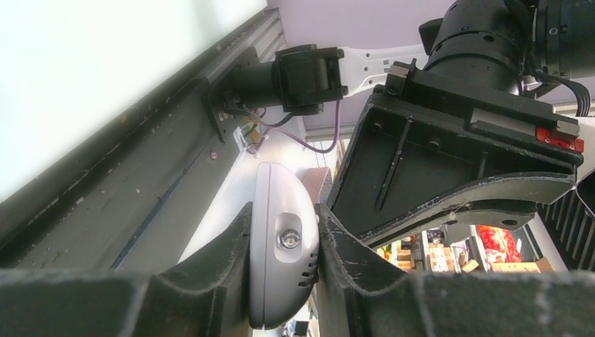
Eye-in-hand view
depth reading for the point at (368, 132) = 18.4 centimetres.
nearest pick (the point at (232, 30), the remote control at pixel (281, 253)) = The remote control at pixel (281, 253).
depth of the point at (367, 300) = 4.9 centimetres.
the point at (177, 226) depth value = 35.3 centimetres.
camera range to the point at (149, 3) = 34.1 centimetres.
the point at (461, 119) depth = 16.7 centimetres.
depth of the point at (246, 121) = 53.3 centimetres.
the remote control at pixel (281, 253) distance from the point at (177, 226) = 29.2 centimetres.
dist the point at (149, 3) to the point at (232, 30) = 19.6 centimetres.
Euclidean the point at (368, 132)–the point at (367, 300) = 14.3 centimetres.
